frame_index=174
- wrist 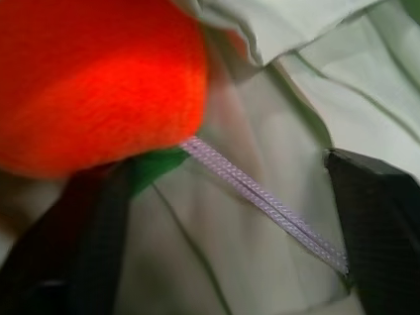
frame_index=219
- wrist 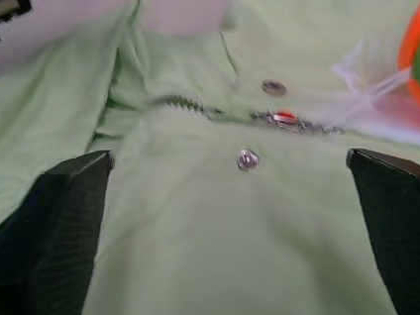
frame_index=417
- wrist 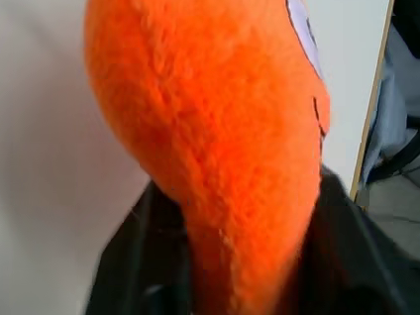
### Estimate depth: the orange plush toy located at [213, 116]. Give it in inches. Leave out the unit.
2

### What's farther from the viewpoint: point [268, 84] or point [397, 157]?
point [397, 157]

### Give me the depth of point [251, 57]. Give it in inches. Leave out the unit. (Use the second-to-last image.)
10

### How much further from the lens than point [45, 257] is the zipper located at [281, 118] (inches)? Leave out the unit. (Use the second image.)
6

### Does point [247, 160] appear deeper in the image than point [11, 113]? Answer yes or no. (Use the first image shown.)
yes

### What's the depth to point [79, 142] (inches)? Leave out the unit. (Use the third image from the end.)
3

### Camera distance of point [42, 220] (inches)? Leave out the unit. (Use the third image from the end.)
3

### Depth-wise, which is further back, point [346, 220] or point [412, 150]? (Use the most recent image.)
point [412, 150]

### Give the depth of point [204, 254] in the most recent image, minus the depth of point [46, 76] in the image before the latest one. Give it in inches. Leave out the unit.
-8

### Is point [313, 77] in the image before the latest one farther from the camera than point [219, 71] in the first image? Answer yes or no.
yes

